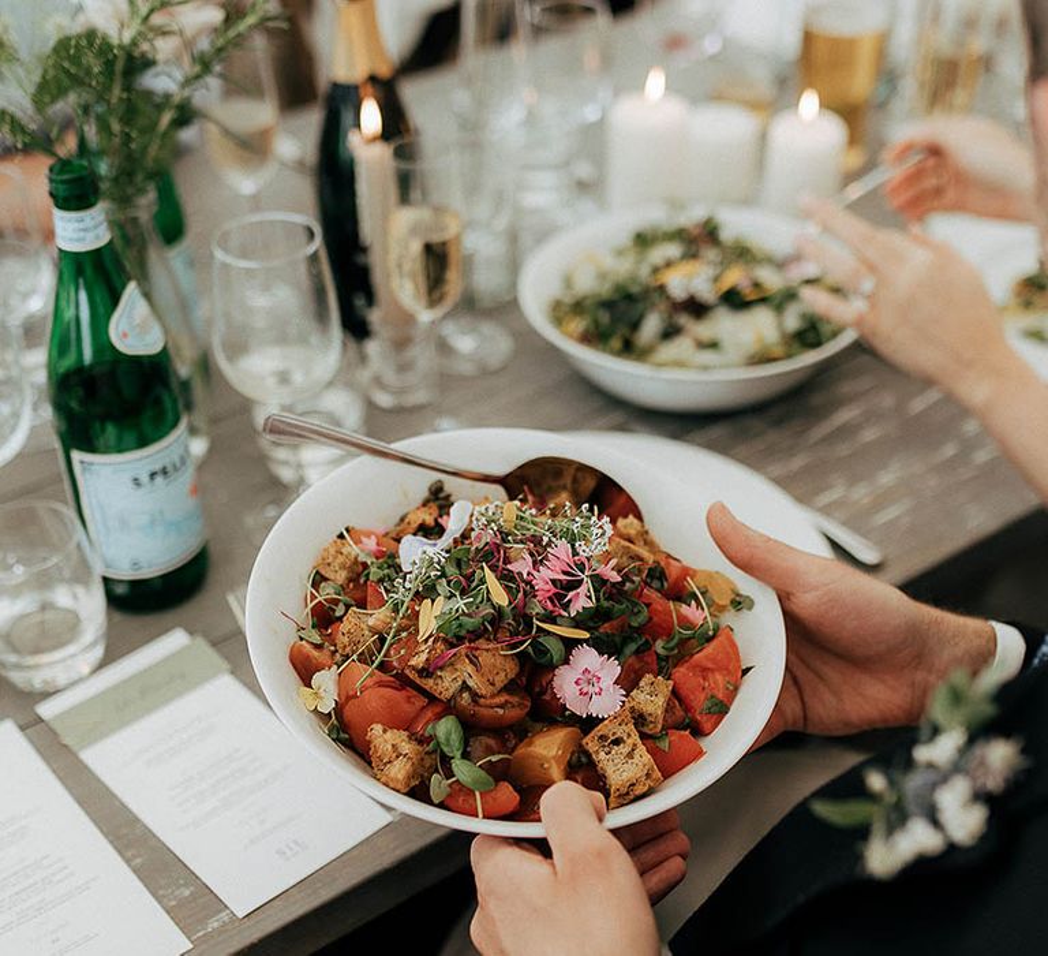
* **greater camera distance (the printed menu card at (212, 769), the second white bowl of salad at (681, 305)):** second white bowl of salad
* **measured depth of the white ceramic bowl at (397, 495) (mm):** 1025
* **measured depth of the bowl of tomato salad at (512, 638) (mm):** 901
* **measured distance the printed menu card at (212, 769) to the green glass bottle at (118, 410) (mm):** 226
* **distance between the spot at pixel (777, 586) and the second white bowl of salad at (681, 305) (mm):** 337
* **distance camera to the green glass bottle at (118, 410) (mm):** 1061
